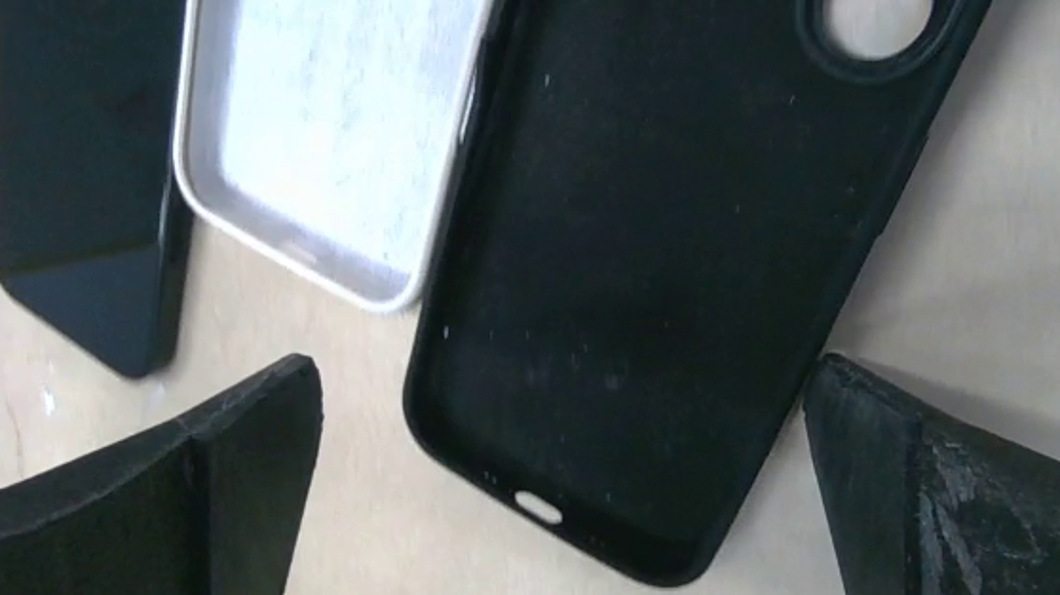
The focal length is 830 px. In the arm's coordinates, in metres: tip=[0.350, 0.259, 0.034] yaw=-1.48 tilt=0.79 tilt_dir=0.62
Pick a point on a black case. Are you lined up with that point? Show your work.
Black case: pixel (701, 198)
Spot straight below the gripper: (606, 343)
Error right in the image ~ 0.019 m
Error up in the image ~ 0.029 m
Image right, in the arm's axes = (cos(yaw), sin(yaw)) = (cos(-1.48), sin(-1.48)) = (0.091, -0.996)
Image up, in the arm's axes = (-sin(yaw), cos(yaw)) = (0.996, 0.091)
Move = error right * image right + error up * image up = 0.019 * (0.091, -0.996) + 0.029 * (0.996, 0.091) = (0.031, -0.016) m
Goal = tip + move = (0.350, 0.259) + (0.031, -0.016) = (0.381, 0.243) m
Length of the move = sqrt(0.031**2 + (-0.016)**2) = 0.035 m
Lined up (within 0.02 m)? 0.035 >= 0.02, so no
